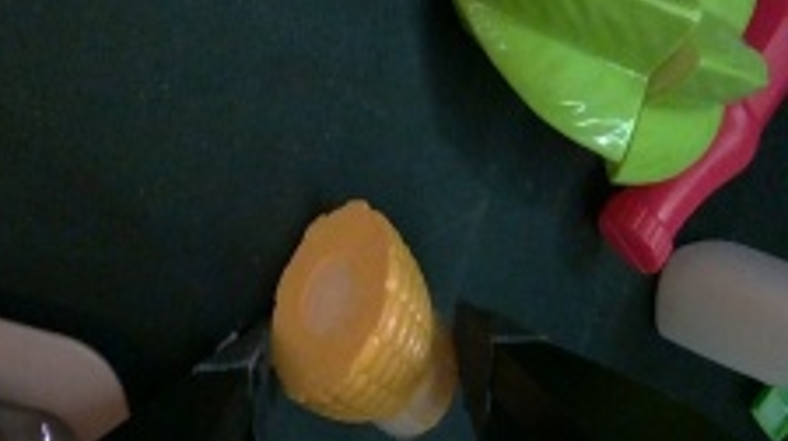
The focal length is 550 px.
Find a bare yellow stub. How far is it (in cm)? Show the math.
Position in the image: (355, 337)
Endpoints: (274, 365), (428, 298)
Span in the image = sqrt((428 - 274)**2 + (365 - 298)**2) = 168 px
Actual span ~ 3.9 cm
Distance from the camera = focal length * actual span / span in the image = 550 * 3.9 / 168 = 12.8 cm
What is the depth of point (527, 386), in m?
0.104
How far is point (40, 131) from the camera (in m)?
0.117
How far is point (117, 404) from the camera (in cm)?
12.7
